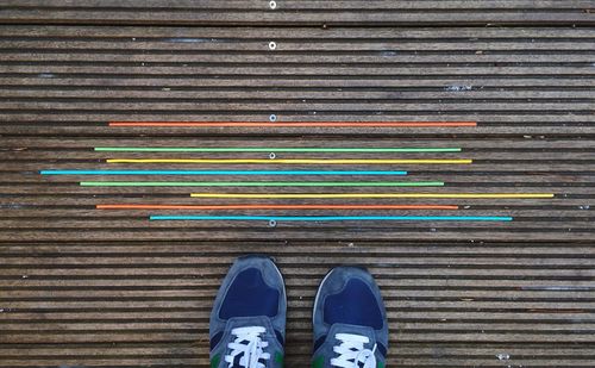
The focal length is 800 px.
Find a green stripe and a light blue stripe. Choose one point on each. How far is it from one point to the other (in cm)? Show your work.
Green stripe: pixel (249, 150), depth ~ 109.3 cm
Light blue stripe: pixel (200, 174), depth ~ 109.5 cm
Offset in the image plane ~ 7.4 cm
Depth offset = 109.5 - 109.3 = 0.2 cm
Straight-line distance = sqrt(offset in the image plane**2 + depth offset**2) = sqrt(7.4**2 + 0.2**2) = 7.4 cm
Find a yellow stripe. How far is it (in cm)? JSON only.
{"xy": [373, 197], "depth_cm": 109.9}
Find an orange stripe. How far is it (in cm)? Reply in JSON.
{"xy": [295, 125], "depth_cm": 109.1}
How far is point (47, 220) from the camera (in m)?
1.101
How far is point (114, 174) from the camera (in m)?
1.095
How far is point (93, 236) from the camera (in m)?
1.101
